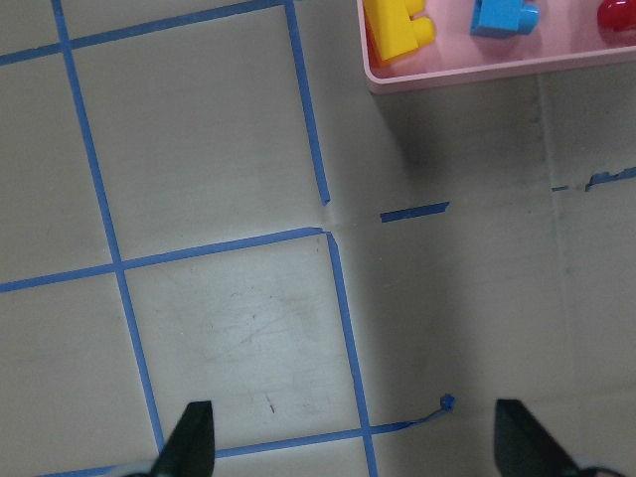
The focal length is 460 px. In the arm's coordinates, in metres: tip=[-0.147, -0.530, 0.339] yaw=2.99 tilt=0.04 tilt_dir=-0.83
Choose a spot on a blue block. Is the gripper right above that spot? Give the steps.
Blue block: pixel (498, 19)
Where the gripper would land: (344, 265)
Offset right in the image ≈ 0.148 m
Offset up in the image ≈ 0.236 m
Image right, in the arm's axes = (cos(yaw), sin(yaw)) = (cos(2.99), sin(2.99)) = (-0.989, 0.151)
Image up, in the arm's axes = (-sin(yaw), cos(yaw)) = (-0.151, -0.989)
Move = offset right × image right + offset up × image up = 0.148 × (-0.989, 0.151) + 0.236 × (-0.151, -0.989) = (-0.182, -0.211) m
Target = tip + move = (-0.147, -0.530) + (-0.182, -0.211) = (-0.329, -0.741) m
Distance to move = √((-0.182)² + (-0.211)²) = 0.279 m
Lined up (within 0.02 m)? 0.279 ≥ 0.02, so no
